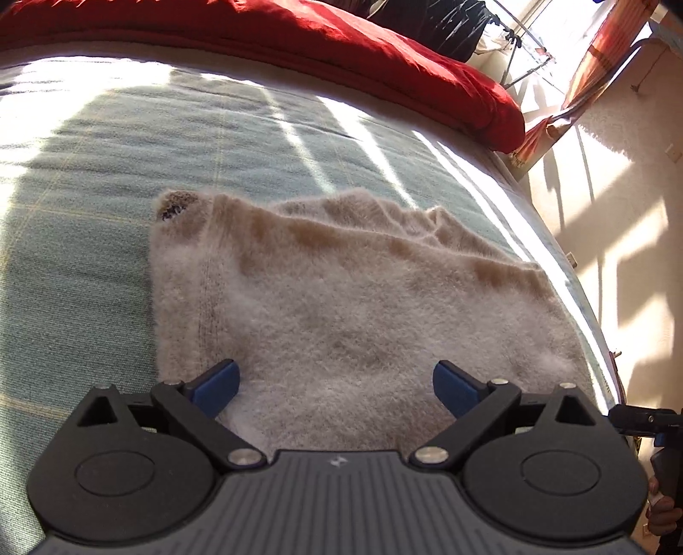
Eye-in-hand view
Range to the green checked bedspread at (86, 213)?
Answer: About 18.5cm.
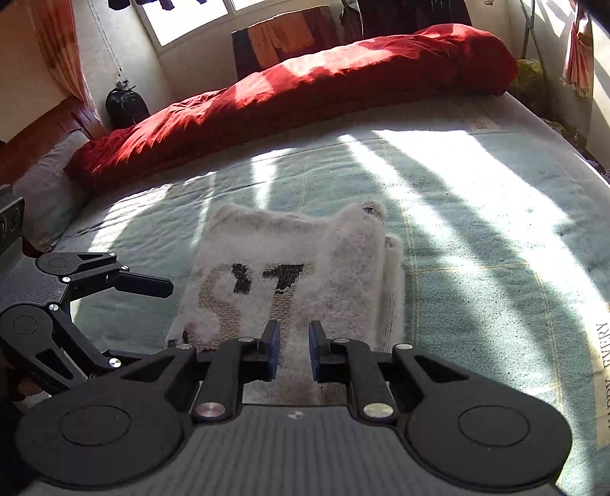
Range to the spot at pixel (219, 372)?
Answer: About 7.4cm.
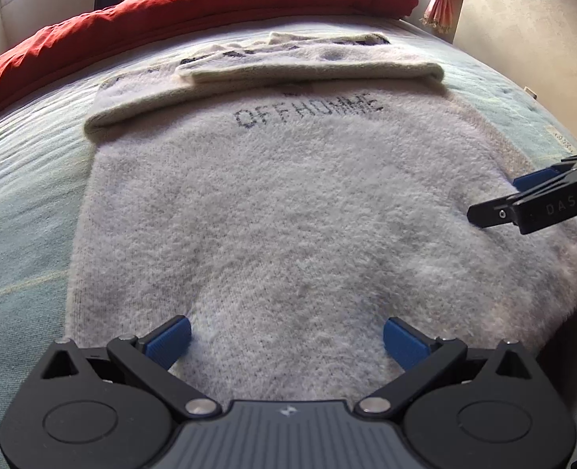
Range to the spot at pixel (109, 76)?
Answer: About 43.6cm.
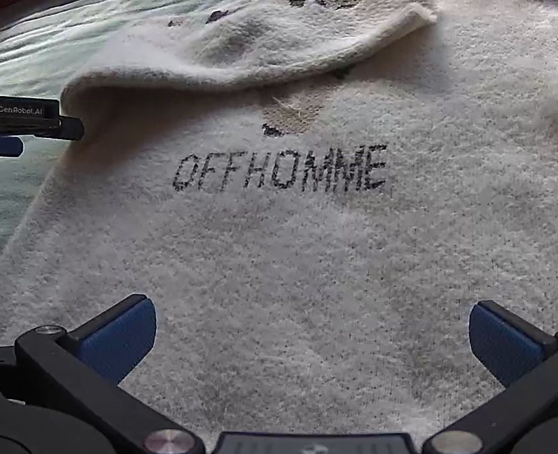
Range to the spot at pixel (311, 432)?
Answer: About 22.3cm.
